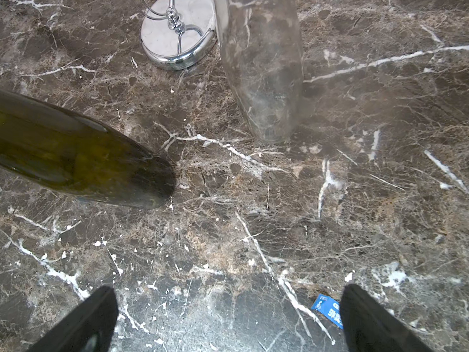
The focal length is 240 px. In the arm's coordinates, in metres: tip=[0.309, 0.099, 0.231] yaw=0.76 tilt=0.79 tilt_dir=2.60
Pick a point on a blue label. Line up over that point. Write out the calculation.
Blue label: at (326, 304)
Going straight down, the gripper lands at: (275, 258)
Gap right in the picture ≈ 0.056 m
Gap up in the picture ≈ -0.045 m
Picture right, in the arm's axes = (cos(yaw), sin(yaw)) = (cos(0.76), sin(0.76)) = (0.725, 0.689)
Picture up, in the arm's axes = (-sin(yaw), cos(yaw)) = (-0.689, 0.725)
Move = gap right · picture right + gap up · picture up = 0.056 · (0.725, 0.689) + (-0.045) · (-0.689, 0.725) = (0.072, 0.006) m
Target = tip + move = (0.309, 0.099) + (0.072, 0.006) = (0.381, 0.105) m
Distance to move = √(0.072² + 0.006²) = 0.072 m
Lined up already (within 0.02 m)? 0.072 ≥ 0.02, so no
